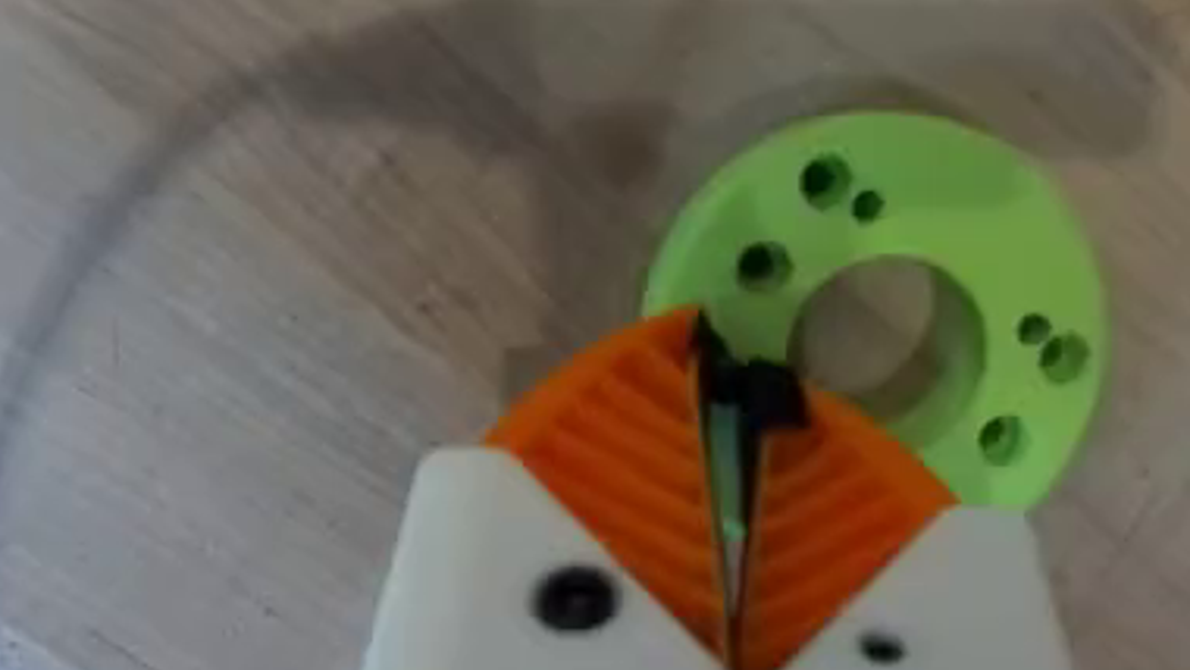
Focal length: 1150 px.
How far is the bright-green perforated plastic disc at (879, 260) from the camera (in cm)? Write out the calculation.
Actual size ≈ 8.2 cm
Edges: (725, 168), (1096, 389)
Apparent size = √((1096 - 725)² + (389 - 168)²) = 432 px
Depth = focal length · actual size / apparent size = 1150 · 8.2 / 432 = 21.8 cm
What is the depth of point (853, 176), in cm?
21.5
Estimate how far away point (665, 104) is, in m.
0.21
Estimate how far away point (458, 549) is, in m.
0.15
